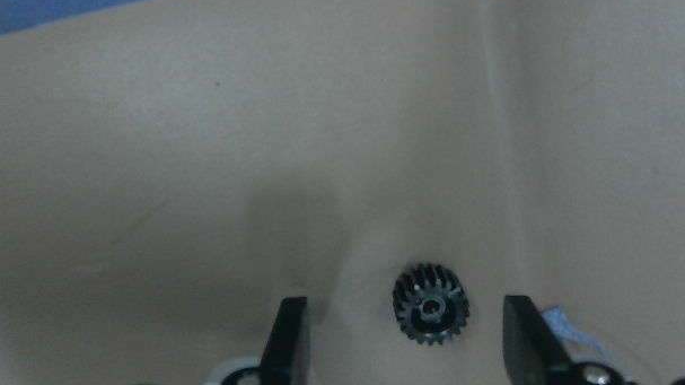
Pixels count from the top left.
Where do I need to move, side to side and up and down, to be pointing at the small black toothed gear @ [430, 299]? Tell me briefly.
7 mm to the right and 9 mm up, roughly.
